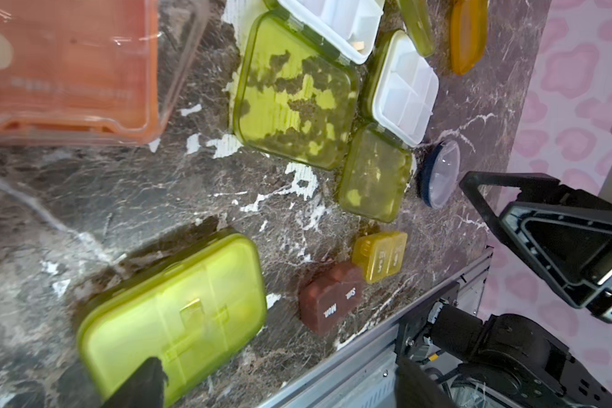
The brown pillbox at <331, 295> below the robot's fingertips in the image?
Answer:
No
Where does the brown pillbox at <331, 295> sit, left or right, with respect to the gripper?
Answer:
Right
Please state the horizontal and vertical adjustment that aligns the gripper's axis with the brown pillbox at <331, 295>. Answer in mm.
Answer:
Right: 43 mm, down: 85 mm
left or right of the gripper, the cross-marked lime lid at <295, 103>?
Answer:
Right
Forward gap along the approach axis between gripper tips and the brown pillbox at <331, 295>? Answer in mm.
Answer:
123 mm
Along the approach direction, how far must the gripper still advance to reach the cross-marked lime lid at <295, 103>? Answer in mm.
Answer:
142 mm
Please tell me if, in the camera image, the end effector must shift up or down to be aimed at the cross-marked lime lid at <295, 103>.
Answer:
Up
